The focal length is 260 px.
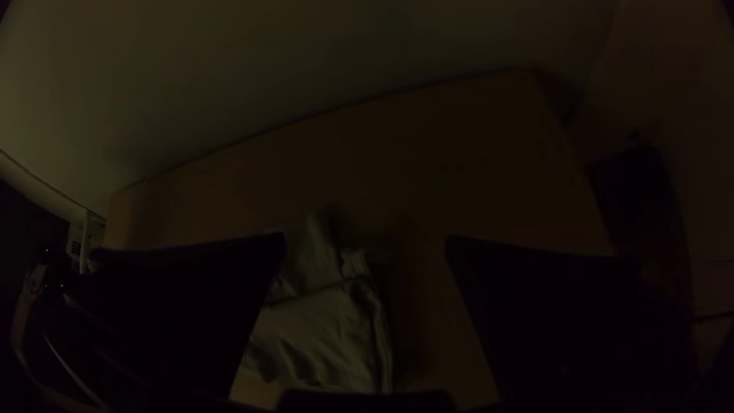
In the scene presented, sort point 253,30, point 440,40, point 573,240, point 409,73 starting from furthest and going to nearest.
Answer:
point 409,73, point 440,40, point 253,30, point 573,240

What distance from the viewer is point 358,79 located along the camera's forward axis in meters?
0.409

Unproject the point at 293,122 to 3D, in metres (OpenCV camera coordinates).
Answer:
(-0.134, -0.097, 0.474)

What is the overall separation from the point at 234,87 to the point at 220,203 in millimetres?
199

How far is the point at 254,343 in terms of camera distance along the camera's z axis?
0.289 m

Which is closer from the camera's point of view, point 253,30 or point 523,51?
point 253,30

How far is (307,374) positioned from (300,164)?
30.4cm

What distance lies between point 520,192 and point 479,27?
0.251 meters

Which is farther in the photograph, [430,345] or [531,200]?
[531,200]

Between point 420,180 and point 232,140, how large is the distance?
388mm

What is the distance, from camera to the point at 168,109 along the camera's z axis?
38.0cm

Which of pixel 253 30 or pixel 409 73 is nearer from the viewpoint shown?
pixel 253 30

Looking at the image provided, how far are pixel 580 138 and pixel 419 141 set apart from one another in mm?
641

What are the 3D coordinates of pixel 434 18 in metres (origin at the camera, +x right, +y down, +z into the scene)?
(0.097, -0.220, 0.315)

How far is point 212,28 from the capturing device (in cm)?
27.4

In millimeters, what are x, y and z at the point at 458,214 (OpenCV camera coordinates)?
(112, 48, 302)

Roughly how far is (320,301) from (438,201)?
0.605 feet

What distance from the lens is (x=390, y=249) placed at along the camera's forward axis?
303mm

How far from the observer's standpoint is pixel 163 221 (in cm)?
43.8

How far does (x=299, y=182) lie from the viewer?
0.381 meters

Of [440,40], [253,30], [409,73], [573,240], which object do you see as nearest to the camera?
[573,240]

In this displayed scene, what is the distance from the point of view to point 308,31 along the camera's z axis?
31.5 cm

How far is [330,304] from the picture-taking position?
263mm
